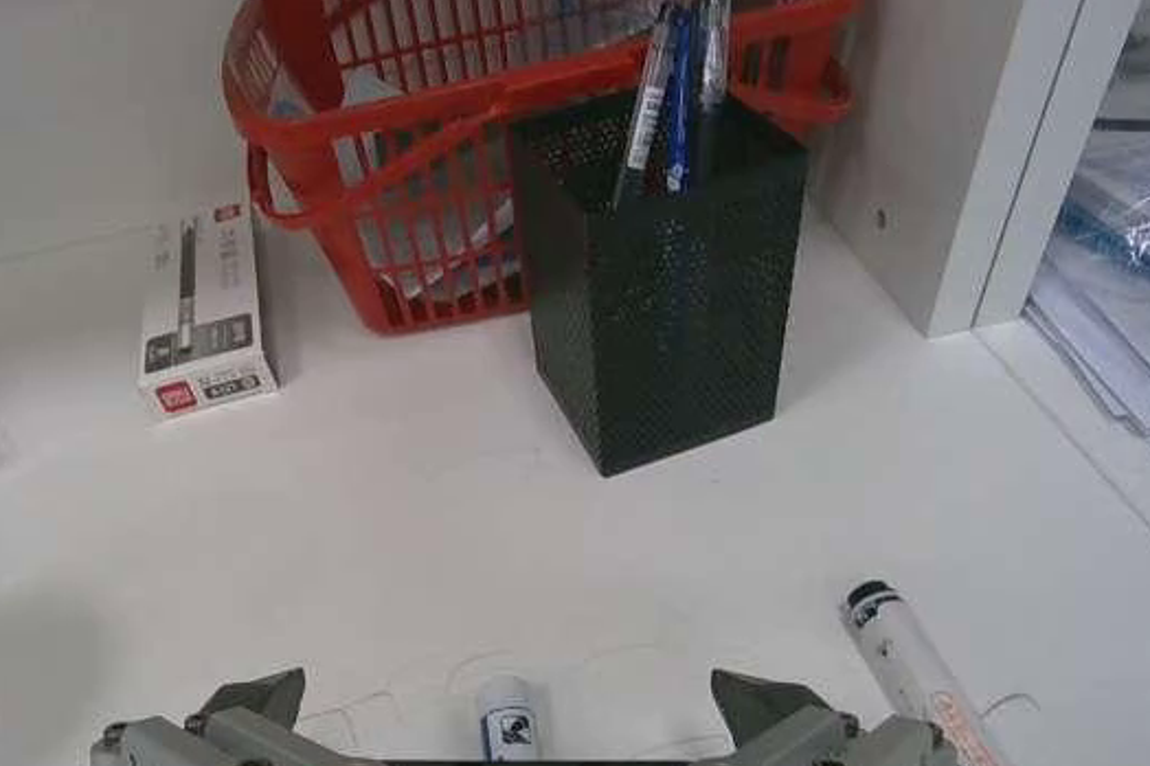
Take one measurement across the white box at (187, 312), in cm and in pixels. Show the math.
Physical span ≈ 5.7 cm
Endpoints: (143, 319), (260, 302)
Span in the image = √((260 − 143)² + (319 − 302)²) = 118 px
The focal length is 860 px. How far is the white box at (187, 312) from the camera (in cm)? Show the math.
Distance from the camera = focal length × physical span ÷ span in the image = 860 × 5.7 ÷ 118 = 41.5 cm
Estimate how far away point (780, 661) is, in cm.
26.1
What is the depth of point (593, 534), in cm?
30.5
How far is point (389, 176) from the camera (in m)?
0.313
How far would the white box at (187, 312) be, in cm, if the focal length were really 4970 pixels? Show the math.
Distance from the camera = focal length × physical span ÷ span in the image = 4970 × 5.7 ÷ 118 = 240.1 cm
